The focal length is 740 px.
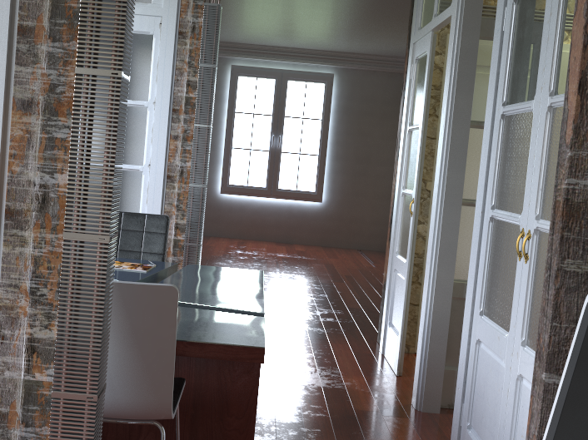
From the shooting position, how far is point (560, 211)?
5.74ft

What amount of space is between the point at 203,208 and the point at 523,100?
250 centimetres

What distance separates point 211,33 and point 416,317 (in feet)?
8.10

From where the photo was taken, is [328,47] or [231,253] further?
[328,47]

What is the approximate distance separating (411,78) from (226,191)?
653 cm

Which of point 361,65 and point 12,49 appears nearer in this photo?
point 12,49

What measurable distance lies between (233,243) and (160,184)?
603 cm

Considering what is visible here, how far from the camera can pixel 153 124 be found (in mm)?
4854

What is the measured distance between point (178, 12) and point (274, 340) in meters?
2.40

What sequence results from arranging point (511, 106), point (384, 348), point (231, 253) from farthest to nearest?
point (231, 253), point (384, 348), point (511, 106)

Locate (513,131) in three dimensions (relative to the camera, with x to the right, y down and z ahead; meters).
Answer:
(0.87, -0.36, 2.99)

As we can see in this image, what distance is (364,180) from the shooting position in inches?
454

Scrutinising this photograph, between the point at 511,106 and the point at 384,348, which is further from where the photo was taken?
the point at 384,348

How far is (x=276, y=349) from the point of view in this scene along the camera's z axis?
16.8 ft

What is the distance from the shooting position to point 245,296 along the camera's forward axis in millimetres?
3451

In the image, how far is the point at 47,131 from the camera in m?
1.76

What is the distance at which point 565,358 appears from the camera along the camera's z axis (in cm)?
177

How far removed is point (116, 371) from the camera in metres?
2.23

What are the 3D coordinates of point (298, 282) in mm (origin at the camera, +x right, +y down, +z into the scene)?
(46, 671, 7980)

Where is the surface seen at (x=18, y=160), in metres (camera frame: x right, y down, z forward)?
(-0.67, -0.15, 1.76)

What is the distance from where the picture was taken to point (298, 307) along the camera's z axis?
6642 millimetres

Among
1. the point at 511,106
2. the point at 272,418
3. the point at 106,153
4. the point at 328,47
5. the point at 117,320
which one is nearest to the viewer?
the point at 106,153

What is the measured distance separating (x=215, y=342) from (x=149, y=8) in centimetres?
294
